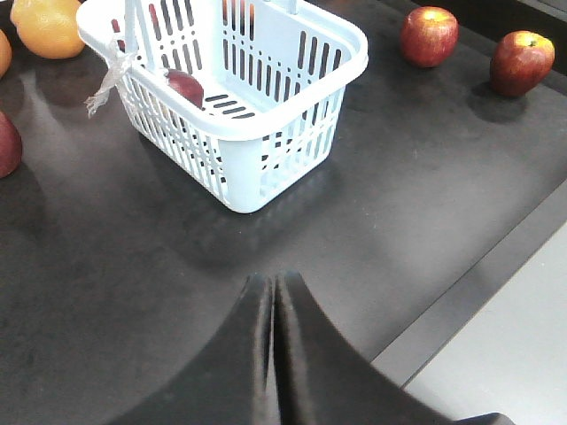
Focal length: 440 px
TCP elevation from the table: 10 inches
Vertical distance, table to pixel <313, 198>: 0 inches
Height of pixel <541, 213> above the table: 3 inches
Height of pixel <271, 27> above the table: 4 inches
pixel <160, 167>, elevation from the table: 0 inches
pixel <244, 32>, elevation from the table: 3 inches
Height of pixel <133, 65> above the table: 6 inches
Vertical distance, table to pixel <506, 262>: 3 inches
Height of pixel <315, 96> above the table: 5 inches
